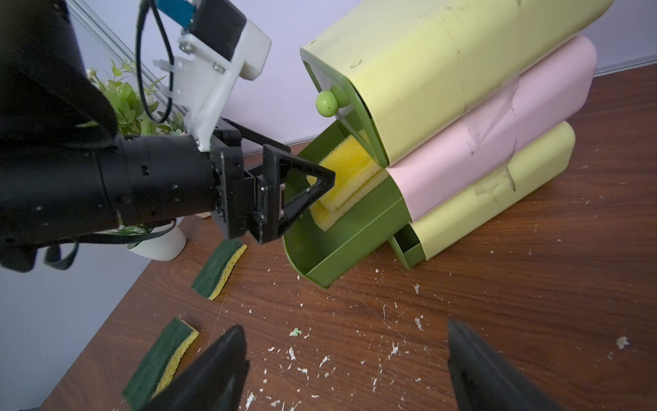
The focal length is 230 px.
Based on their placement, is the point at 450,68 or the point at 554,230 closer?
the point at 450,68

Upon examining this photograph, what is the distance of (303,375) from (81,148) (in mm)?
292

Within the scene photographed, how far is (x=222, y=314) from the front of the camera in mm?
404

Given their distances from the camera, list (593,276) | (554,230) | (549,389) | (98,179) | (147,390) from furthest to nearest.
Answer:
(147,390) → (554,230) → (593,276) → (549,389) → (98,179)

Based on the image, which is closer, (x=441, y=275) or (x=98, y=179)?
(x=98, y=179)

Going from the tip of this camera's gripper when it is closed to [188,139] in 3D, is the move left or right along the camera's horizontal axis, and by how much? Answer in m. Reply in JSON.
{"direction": "left", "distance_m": 0.112}

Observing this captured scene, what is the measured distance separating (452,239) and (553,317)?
0.107 m

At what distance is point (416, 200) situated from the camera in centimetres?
21.4

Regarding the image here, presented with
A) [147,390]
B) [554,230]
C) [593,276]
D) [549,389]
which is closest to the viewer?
[549,389]

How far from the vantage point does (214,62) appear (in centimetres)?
15.8

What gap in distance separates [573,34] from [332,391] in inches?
14.44

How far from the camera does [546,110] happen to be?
0.201 metres

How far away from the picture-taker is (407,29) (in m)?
0.154

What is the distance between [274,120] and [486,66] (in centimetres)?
57.0

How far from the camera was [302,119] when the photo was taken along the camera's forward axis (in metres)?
0.605

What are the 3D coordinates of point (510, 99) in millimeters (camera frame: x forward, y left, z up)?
(188, -144, 79)

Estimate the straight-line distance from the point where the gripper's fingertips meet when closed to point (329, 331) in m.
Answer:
0.233

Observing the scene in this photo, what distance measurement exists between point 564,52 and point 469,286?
22.0 cm

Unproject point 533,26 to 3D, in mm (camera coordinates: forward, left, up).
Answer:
(150, -131, 108)

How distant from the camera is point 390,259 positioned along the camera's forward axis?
0.332 m

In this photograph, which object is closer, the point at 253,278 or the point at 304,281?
the point at 304,281

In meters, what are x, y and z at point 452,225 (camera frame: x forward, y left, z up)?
(0.255, -0.132, -0.023)

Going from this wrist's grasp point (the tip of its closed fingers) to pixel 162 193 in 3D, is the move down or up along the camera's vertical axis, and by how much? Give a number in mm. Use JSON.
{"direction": "up", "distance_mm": 57}

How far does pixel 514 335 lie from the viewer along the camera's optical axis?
22.3 centimetres

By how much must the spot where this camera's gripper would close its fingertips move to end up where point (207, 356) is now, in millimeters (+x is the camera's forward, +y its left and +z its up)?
(-14, 45, 1)

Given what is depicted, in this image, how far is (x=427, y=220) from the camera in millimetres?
242

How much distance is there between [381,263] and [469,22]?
0.267 metres
